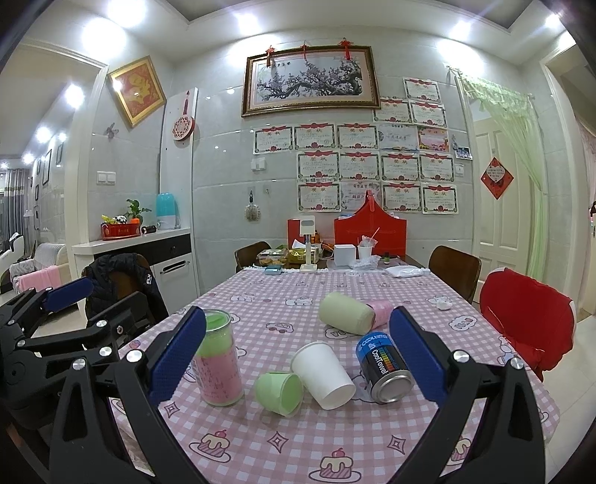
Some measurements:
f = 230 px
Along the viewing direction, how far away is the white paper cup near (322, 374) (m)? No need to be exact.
0.27
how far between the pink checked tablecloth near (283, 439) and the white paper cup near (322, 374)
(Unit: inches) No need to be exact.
4
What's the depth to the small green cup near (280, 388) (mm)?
239
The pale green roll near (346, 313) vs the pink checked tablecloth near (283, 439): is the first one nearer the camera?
no
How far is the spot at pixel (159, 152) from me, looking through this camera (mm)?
1616
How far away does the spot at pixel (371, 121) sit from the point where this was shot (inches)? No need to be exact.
52
